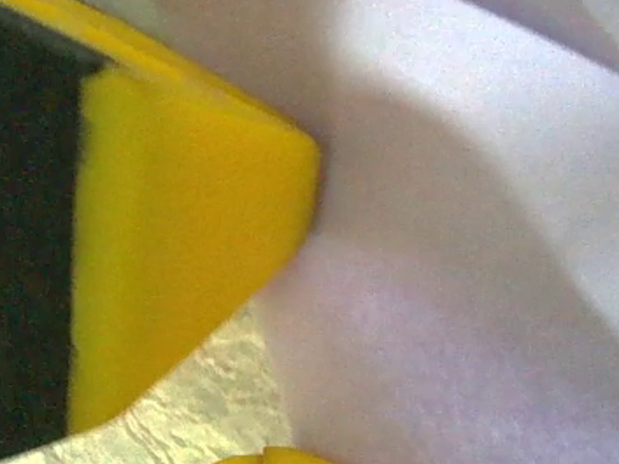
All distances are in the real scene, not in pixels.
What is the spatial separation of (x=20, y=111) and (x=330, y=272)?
5.0cm

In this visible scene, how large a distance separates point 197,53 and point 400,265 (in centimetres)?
4.1

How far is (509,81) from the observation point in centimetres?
7.6

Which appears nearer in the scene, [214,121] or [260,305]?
[214,121]

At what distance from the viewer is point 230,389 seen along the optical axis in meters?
0.103

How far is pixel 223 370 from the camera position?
103 millimetres

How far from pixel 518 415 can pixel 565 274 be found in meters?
0.018

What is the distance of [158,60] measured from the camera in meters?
0.074

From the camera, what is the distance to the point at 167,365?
0.069 metres

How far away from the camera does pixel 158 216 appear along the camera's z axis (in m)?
0.060

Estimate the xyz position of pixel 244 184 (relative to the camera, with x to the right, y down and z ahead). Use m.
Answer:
(-0.007, -0.005, 0.071)

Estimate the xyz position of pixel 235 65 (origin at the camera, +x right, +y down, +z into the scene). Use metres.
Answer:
(-0.010, -0.023, 0.092)

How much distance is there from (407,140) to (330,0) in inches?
0.78

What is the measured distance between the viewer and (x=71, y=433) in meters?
0.063

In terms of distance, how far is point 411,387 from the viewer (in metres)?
0.088

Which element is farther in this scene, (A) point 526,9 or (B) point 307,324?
(B) point 307,324

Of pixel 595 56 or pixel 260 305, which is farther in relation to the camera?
pixel 260 305

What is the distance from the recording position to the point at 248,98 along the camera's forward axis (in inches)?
3.39

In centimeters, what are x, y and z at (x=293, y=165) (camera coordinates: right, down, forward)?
(-0.2, -0.8, 8.0)

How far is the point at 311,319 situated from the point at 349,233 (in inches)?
0.54

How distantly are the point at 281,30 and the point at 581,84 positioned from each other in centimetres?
3.7
